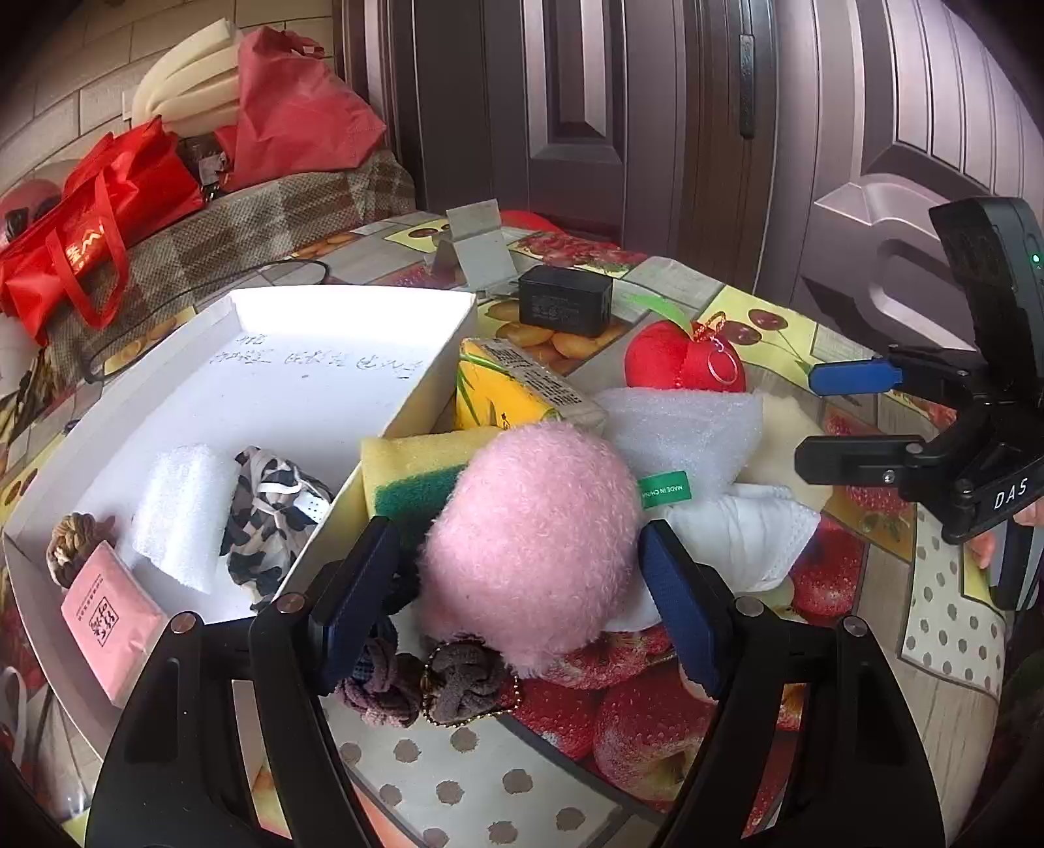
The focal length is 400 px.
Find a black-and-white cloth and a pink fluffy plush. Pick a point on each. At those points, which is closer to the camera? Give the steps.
Black-and-white cloth: pixel (277, 505), depth ≈ 12.9 cm
Pink fluffy plush: pixel (527, 558), depth ≈ 9.7 cm
Depths: 9.7 < 12.9
Answer: pink fluffy plush
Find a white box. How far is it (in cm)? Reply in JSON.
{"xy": [302, 372], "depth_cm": 24.9}
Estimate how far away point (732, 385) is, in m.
0.17
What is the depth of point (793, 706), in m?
0.09
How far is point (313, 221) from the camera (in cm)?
53.8
